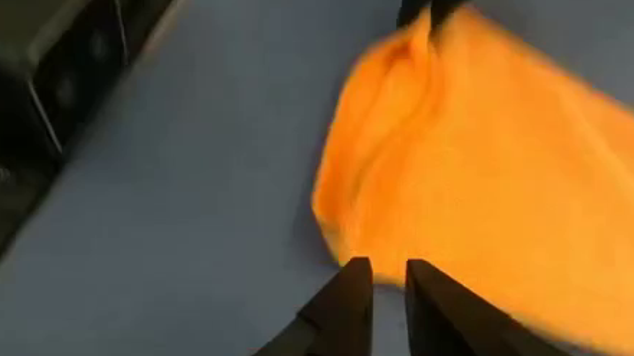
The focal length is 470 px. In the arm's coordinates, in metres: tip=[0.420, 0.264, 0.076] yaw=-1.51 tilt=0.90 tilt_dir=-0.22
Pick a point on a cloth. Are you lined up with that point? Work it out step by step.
Cloth: pixel (497, 175)
Where the gripper would land, going straight down: (307, 337)
Gap right in the image ≈ 0.094 m
Gap up in the image ≈ 0.086 m
Image right, in the arm's axes = (cos(yaw), sin(yaw)) = (cos(-1.51), sin(-1.51)) = (0.061, -0.998)
Image up, in the arm's axes = (-sin(yaw), cos(yaw)) = (0.998, 0.061)
Move = gap right × image right + gap up × image up = 0.094 × (0.061, -0.998) + 0.086 × (0.998, 0.061) = (0.092, -0.089) m
Target = tip + move = (0.420, 0.264) + (0.092, -0.089) = (0.512, 0.175) m
Distance to move = √(0.092² + (-0.089)²) = 0.128 m
Lined up (within 0.02 m)? 0.128 ≥ 0.02, so no
